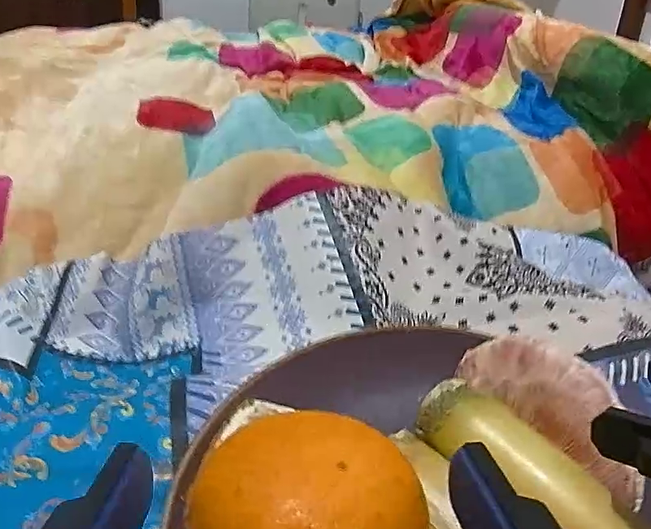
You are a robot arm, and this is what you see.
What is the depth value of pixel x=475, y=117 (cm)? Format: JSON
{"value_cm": 57.9}
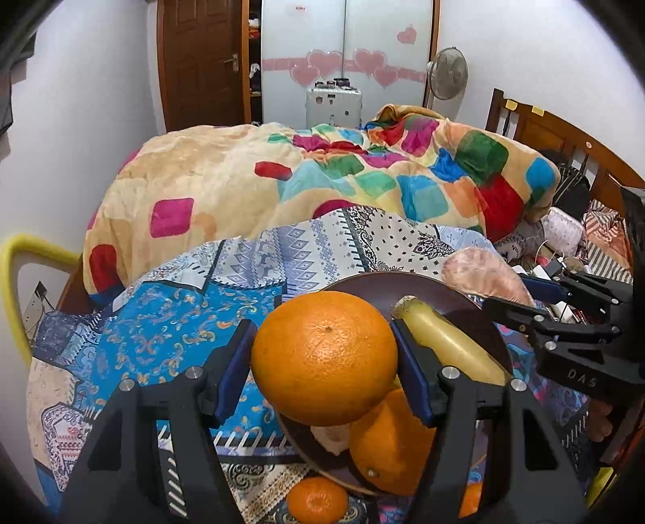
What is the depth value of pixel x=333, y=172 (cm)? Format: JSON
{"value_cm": 55.2}
